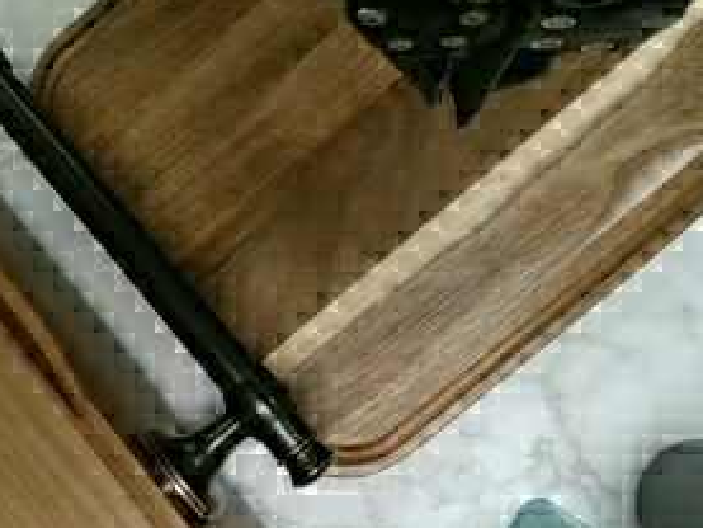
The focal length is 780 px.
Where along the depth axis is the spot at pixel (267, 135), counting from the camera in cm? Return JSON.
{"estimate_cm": 45}

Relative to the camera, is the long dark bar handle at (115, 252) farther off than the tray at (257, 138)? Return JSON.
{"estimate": false}

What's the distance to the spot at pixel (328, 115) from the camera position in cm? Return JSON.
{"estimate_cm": 45}

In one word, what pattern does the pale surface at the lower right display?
Marbled

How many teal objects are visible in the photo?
There is one teal object visible.

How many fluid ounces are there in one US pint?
There are 16 US fluid ounces in one US liquid pint.

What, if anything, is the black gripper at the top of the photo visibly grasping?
Nothing visible

